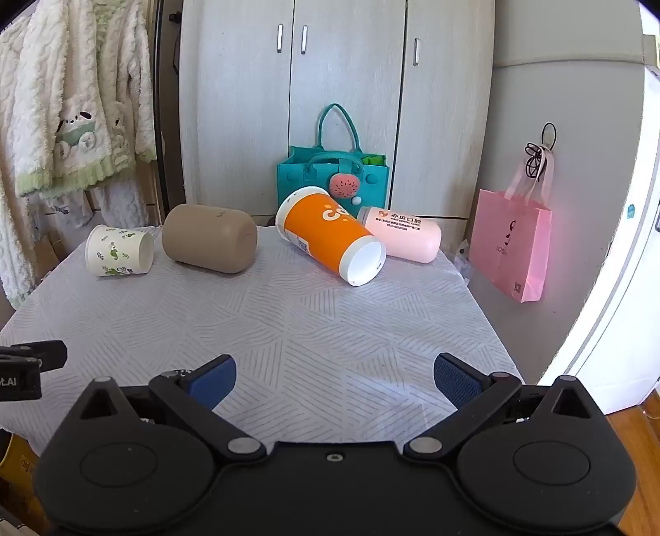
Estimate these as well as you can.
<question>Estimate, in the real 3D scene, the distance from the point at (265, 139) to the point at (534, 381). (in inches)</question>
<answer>42.9 inches</answer>
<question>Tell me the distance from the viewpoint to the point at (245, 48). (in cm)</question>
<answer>69.1 centimeters</answer>
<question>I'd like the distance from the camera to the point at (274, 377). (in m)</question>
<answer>0.240 meters</answer>
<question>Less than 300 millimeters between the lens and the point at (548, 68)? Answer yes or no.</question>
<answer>no</answer>
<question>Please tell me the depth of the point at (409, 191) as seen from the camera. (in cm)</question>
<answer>103.8 centimeters</answer>
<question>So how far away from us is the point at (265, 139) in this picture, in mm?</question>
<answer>869 millimeters</answer>
